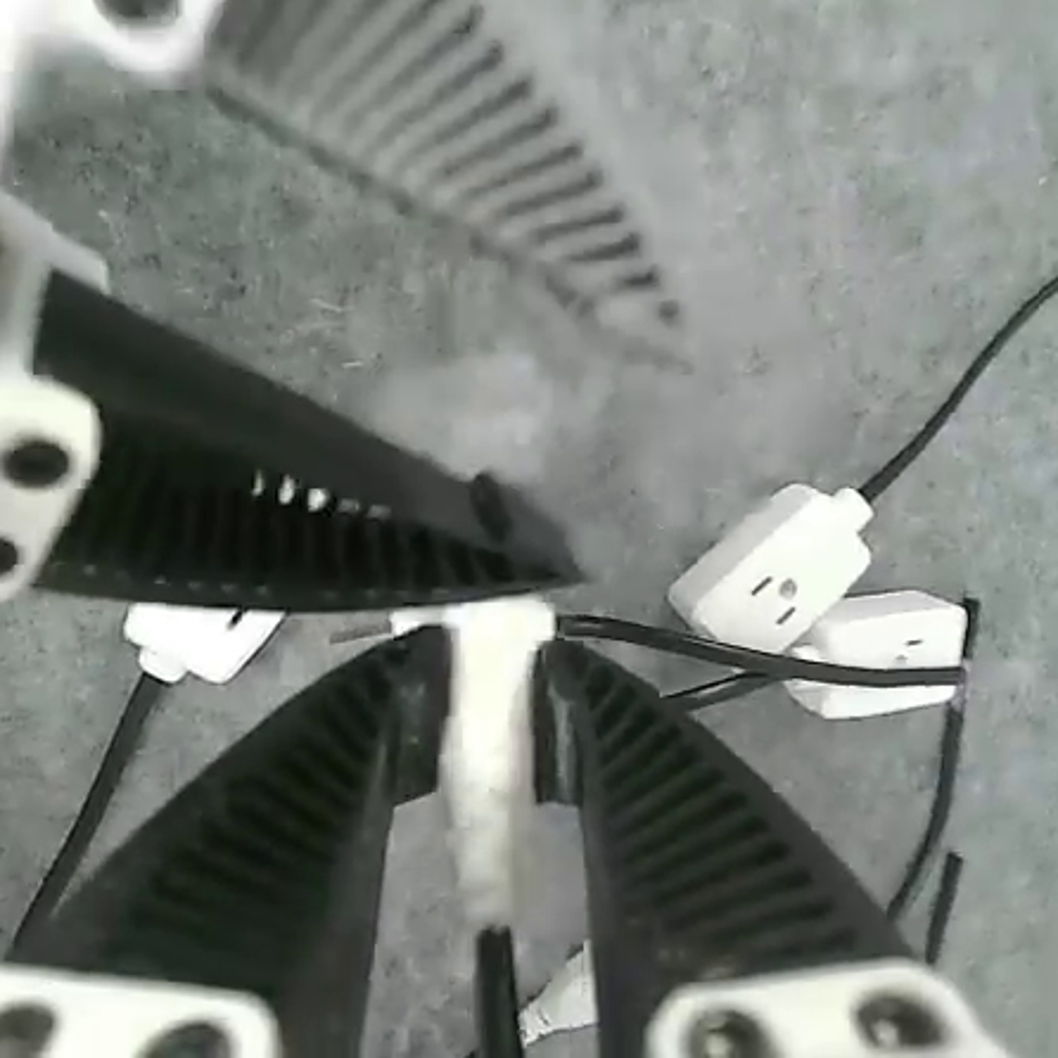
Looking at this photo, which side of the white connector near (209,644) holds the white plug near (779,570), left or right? right
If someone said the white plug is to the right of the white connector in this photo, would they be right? yes
